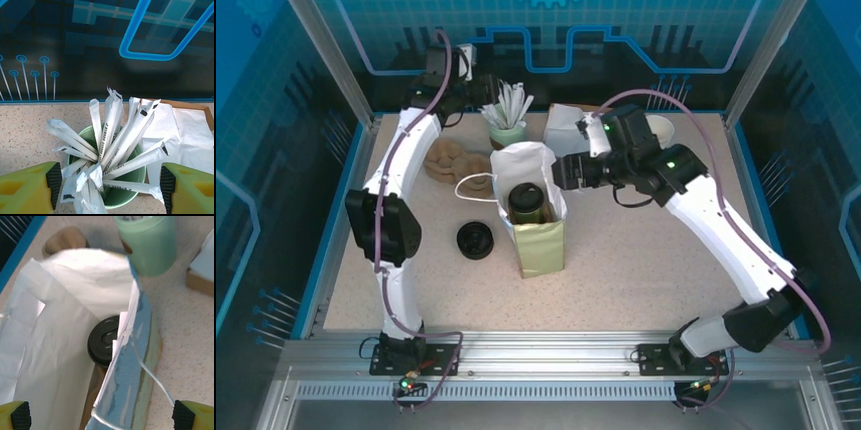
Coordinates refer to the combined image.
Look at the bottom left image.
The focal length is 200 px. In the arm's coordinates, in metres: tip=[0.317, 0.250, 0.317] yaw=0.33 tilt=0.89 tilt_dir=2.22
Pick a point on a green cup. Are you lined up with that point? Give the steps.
Green cup: at (148, 239)
Where the gripper would land if lowered straight down: (161, 412)
Error right in the picture ≈ 0.023 m (as if seen from straight overhead; perspective puts the point's pixel left of the landing spot)
Error up in the picture ≈ 0.288 m
Picture right, in the arm's axes = (cos(yaw), sin(yaw)) = (cos(0.33), sin(0.33)) = (0.946, 0.324)
Picture up, in the arm's axes = (-sin(yaw), cos(yaw)) = (-0.324, 0.946)
Move = error right × picture right + error up × picture up = 0.023 × (0.946, 0.324) + 0.288 × (-0.324, 0.946) = (-0.072, 0.280) m
Goal = tip + move = (0.317, 0.250) + (-0.072, 0.280) = (0.245, 0.530) m
Distance to move = √((-0.072)² + 0.280²) = 0.289 m
Lined up (within 0.02 m)? 0.289 ≥ 0.02, so no
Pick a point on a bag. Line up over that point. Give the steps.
Bag: at (52, 340)
Where the gripper would land if lowered straight down: (161, 412)
Error right in the picture ≈ -0.122 m
Error up in the picture ≈ 0.096 m
Picture right, in the arm's axes = (cos(yaw), sin(yaw)) = (cos(0.33), sin(0.33)) = (0.946, 0.324)
Picture up, in the arm's axes = (-sin(yaw), cos(yaw)) = (-0.324, 0.946)
Move = error right × picture right + error up × picture up = -0.122 × (0.946, 0.324) + 0.096 × (-0.324, 0.946) = (-0.147, 0.051) m
Goal = tip + move = (0.317, 0.250) + (-0.147, 0.051) = (0.170, 0.301) m
Distance to move = √((-0.147)² + 0.051²) = 0.156 m
Lined up before the move (within 0.02 m)? 0.156 ≥ 0.02, so no
